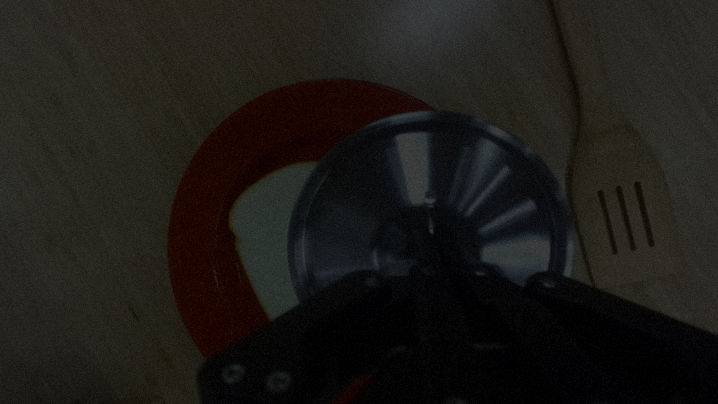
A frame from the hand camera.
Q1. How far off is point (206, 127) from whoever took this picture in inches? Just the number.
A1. 13.2

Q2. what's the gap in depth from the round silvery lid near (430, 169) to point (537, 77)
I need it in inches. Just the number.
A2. 4.7

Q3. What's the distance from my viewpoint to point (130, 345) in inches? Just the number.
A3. 14.2

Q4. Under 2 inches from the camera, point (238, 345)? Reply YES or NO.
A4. NO

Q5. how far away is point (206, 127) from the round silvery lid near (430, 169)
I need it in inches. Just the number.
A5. 9.1

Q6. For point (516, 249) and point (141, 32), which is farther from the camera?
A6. point (141, 32)

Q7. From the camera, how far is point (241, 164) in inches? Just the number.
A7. 12.5

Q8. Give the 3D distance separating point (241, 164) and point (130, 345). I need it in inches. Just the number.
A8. 7.7

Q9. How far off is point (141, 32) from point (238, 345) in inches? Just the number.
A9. 13.3

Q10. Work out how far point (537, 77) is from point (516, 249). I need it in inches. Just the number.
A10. 6.8

